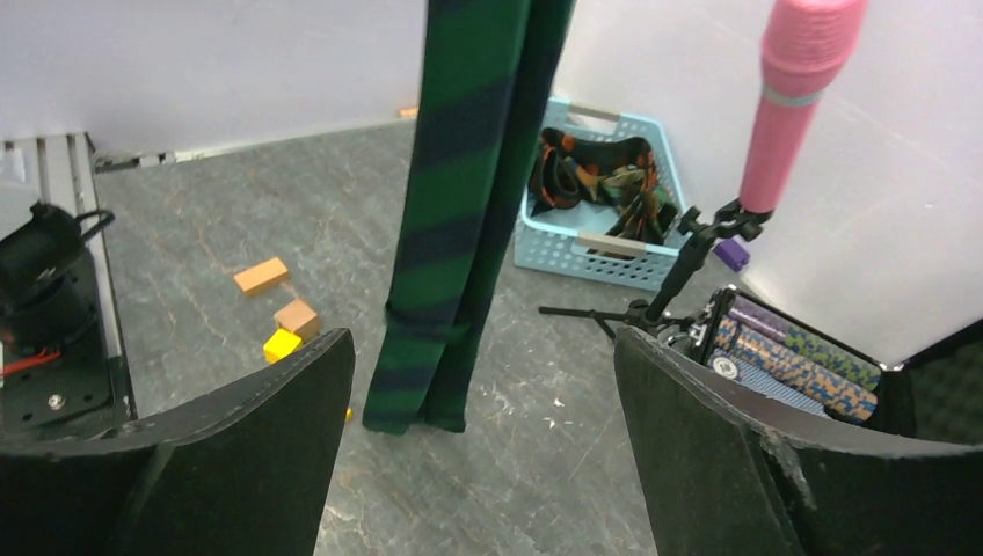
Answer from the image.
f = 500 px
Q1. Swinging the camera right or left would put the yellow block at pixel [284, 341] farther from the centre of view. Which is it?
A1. right

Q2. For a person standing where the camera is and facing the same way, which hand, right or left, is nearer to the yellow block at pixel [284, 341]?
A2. left

